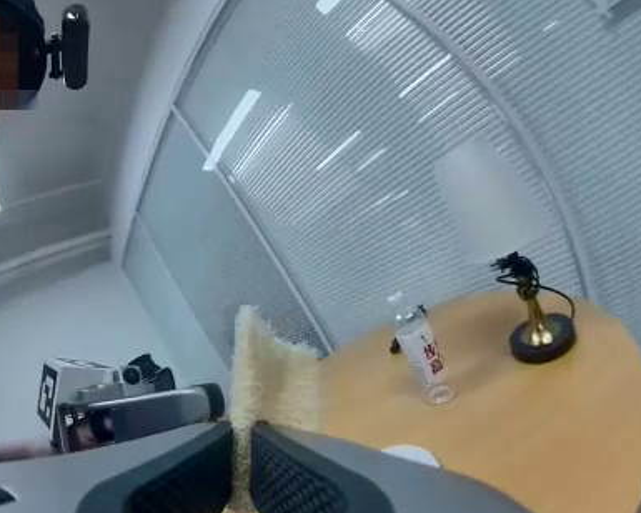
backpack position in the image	Backpack not found
